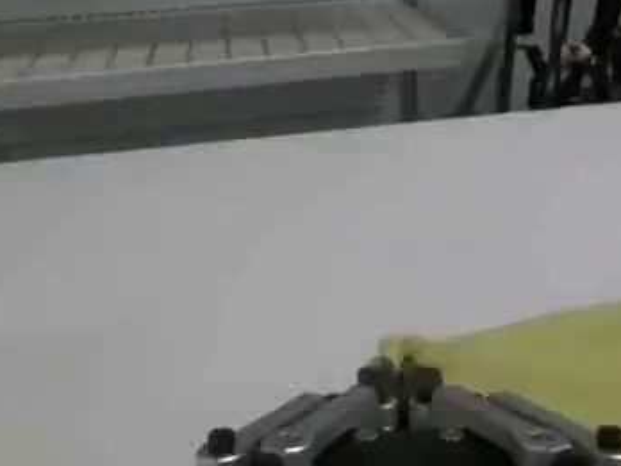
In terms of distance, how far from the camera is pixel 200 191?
1.217 feet

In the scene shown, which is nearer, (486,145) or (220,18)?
(486,145)

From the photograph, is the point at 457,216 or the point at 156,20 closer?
the point at 457,216

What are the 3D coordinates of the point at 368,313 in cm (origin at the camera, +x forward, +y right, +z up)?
(26.1, 2.6, -3.6)

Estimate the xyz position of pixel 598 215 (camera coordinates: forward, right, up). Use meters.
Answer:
(0.318, 0.162, 0.010)

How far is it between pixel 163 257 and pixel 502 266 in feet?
0.564

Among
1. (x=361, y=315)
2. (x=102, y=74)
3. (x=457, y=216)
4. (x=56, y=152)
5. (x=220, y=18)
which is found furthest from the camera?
(x=56, y=152)

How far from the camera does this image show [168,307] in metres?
0.276

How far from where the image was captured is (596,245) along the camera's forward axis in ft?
0.959

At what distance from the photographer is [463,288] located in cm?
27.1

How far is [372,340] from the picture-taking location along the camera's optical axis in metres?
0.246

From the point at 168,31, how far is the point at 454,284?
0.884 meters

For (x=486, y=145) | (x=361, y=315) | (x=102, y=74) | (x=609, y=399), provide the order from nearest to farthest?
(x=609, y=399)
(x=361, y=315)
(x=486, y=145)
(x=102, y=74)

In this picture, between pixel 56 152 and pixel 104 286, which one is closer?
pixel 104 286

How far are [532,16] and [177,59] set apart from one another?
2.109ft

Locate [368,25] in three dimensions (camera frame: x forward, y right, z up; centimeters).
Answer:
(99.6, 10.0, 35.2)

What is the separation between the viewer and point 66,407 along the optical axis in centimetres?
22.8

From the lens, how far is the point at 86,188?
38.4 cm

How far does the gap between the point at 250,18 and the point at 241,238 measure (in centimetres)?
83.5

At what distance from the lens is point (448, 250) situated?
0.299 metres

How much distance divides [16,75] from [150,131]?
37.3 centimetres

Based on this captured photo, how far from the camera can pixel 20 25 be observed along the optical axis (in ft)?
3.579

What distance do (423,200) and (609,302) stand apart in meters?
0.124
